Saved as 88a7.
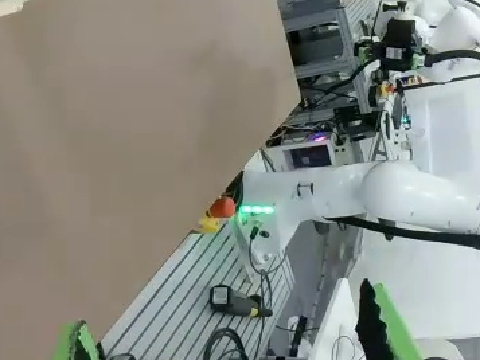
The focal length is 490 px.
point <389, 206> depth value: 91.1 cm
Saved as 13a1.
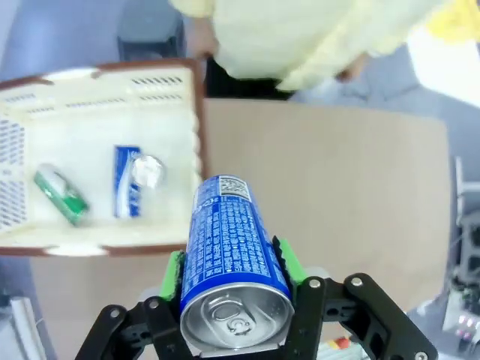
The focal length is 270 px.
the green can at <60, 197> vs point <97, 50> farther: point <97, 50>
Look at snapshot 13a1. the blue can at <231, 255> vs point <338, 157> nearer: the blue can at <231, 255>
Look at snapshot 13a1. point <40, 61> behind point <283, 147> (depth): 55.9 cm
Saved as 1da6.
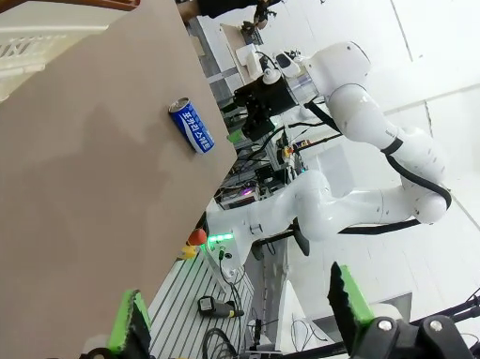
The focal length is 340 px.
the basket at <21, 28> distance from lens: 17.1 cm
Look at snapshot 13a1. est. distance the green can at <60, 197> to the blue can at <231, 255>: 45.9 cm
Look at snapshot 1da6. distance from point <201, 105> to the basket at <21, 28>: 77.6 cm
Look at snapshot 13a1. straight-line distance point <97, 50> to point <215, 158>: 119.5 cm
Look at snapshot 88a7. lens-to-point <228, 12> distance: 83.6 cm
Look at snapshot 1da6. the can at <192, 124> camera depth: 75.5 cm
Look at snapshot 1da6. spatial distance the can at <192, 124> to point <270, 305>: 327.8 cm
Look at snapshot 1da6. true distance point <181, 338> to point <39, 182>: 55.5 cm
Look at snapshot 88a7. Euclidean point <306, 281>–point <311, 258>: 18.8 cm
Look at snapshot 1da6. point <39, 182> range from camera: 34.9 cm
